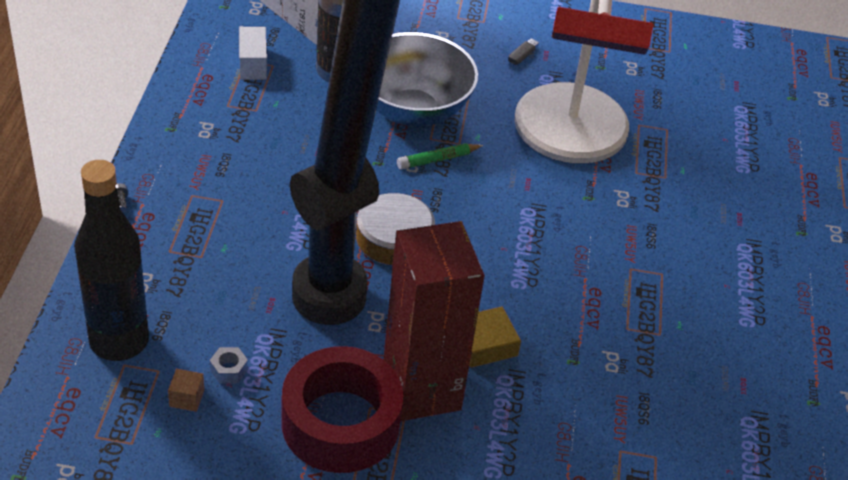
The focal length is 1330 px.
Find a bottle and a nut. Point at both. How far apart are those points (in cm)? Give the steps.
Bottle: at (110, 269), depth ≈ 122.9 cm
Nut: at (228, 357), depth ≈ 132.8 cm
Offset across the image ≈ 13.0 cm
Depth offset = 132.8 − 122.9 = 9.9 cm
Straight-line distance = √(offset across the image² + depth offset²) = √(13.0² + 9.9²) = 16.3 cm
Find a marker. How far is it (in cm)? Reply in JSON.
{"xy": [436, 155], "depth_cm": 155.6}
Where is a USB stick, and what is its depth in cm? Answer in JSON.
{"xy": [522, 52], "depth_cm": 171.0}
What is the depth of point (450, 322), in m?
1.209
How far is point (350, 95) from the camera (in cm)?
115.3
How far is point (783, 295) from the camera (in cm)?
146.3
